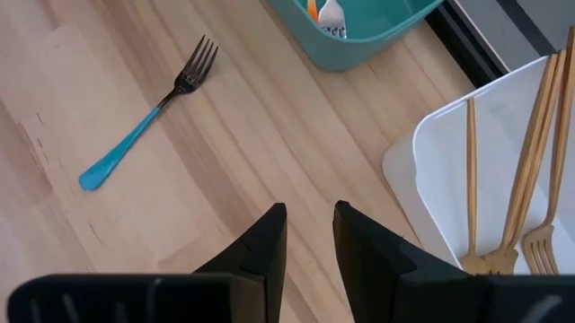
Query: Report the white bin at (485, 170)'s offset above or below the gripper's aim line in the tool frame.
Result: 46 mm down.
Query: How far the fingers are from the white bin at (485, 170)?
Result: 236 mm.
